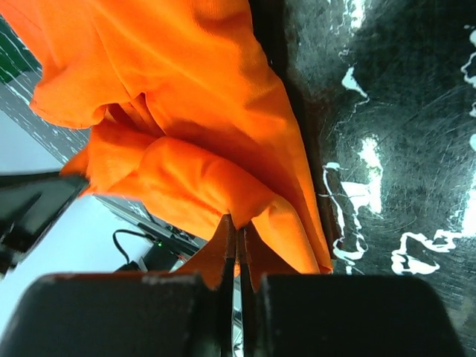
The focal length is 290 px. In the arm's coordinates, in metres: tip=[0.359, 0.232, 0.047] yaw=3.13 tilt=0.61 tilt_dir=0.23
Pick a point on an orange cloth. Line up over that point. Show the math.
Orange cloth: pixel (177, 92)
Where the gripper would land: (262, 185)
Error right in the picture: about -0.049 m
Error up in the picture: about 0.042 m
Picture right, in the arm's axes = (cos(yaw), sin(yaw)) = (cos(3.13), sin(3.13)) = (-1.000, 0.012)
Picture up, in the arm's axes = (-sin(yaw), cos(yaw)) = (-0.012, -1.000)
Move = error right * picture right + error up * picture up = -0.049 * (-1.000, 0.012) + 0.042 * (-0.012, -1.000) = (0.048, -0.043) m
Goal = tip + move = (0.359, 0.232) + (0.048, -0.043) = (0.407, 0.189) m
Distance to move = sqrt(0.048^2 + (-0.043)^2) = 0.064 m
Lined up before moving (within 0.02 m)? 0.064 >= 0.02, so no
